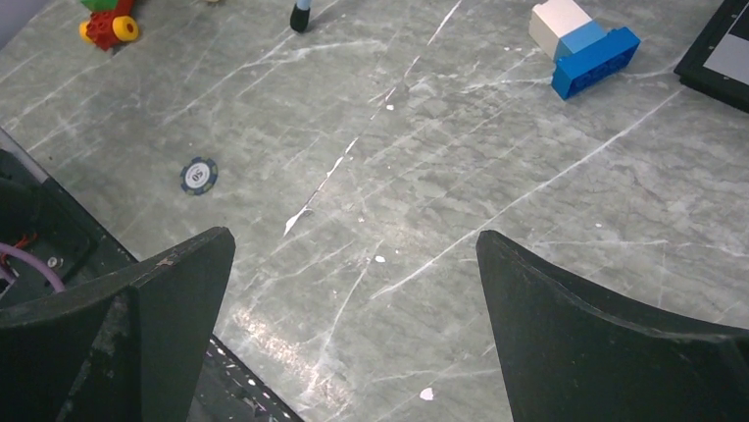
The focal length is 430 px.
- Tell the distance of the fingers tips to the chip at column 200, row 174.
1: 210mm
2: 314mm
- 2: 314mm
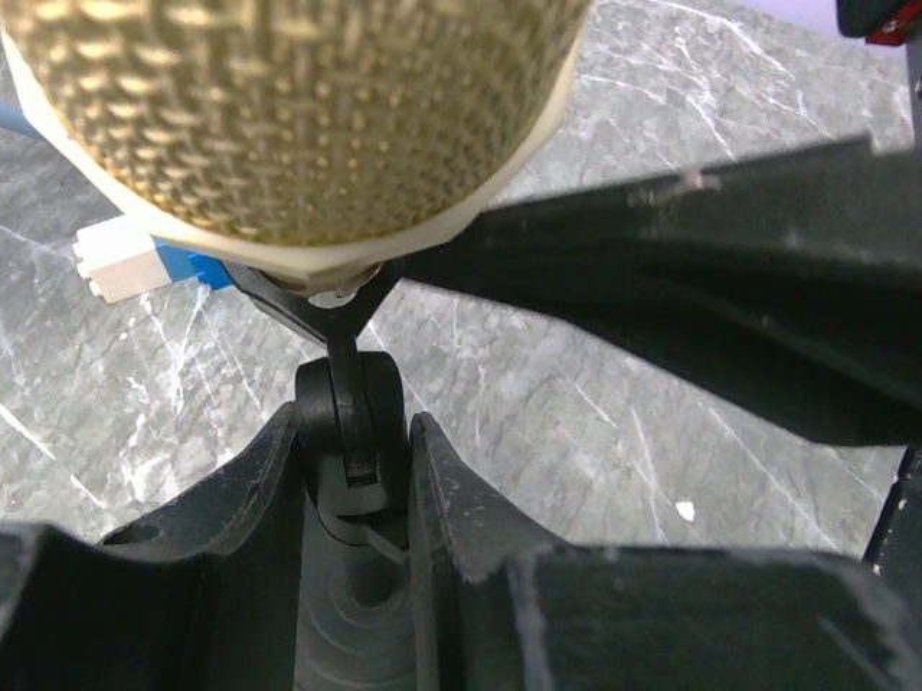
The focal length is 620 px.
- Tell the distance of the fingers tips to the tan microphone at column 304, row 133.
1: 101mm
2: 50mm
- 1: 101mm
